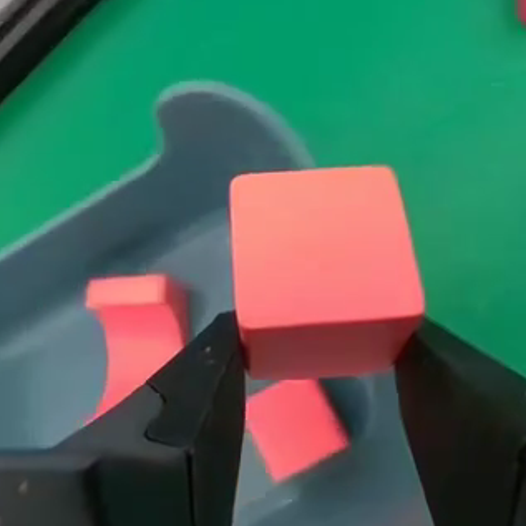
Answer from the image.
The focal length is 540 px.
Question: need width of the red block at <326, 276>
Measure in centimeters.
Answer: My estimate is 2.8 centimeters.

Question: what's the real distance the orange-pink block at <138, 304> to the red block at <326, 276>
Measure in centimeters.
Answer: 12.5 centimeters

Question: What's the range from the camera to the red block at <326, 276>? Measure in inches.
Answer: The red block at <326, 276> sits about 3.2 inches away.

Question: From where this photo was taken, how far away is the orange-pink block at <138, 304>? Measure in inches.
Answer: About 7.6 inches from the camera.

